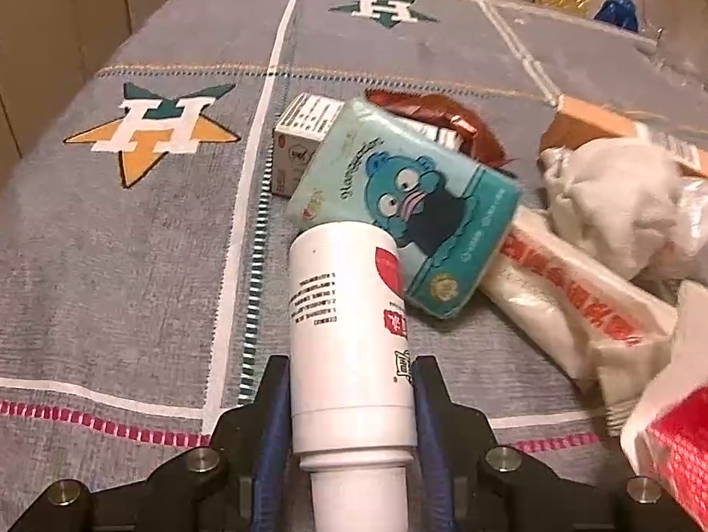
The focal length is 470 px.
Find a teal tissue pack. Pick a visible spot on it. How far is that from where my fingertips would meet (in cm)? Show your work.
Where the fingertips would meet: at (352, 370), depth ~ 13.1 cm
Teal tissue pack: at (448, 211), depth ~ 16.0 cm
Forward = object depth - fingertip depth = 16.0 - 13.1 = 2.9 cm
Right of the fingertips ~ 3.3 cm
Down from the fingertips ~ -4.8 cm
Straight-line distance = sqrt(forward**2 + right**2 + down**2) = sqrt(2.9**2 + 3.3**2 + (-4.8)**2) = 6.5 cm
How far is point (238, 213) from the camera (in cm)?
20.2
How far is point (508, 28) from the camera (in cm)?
42.5
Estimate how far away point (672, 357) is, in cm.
11.2
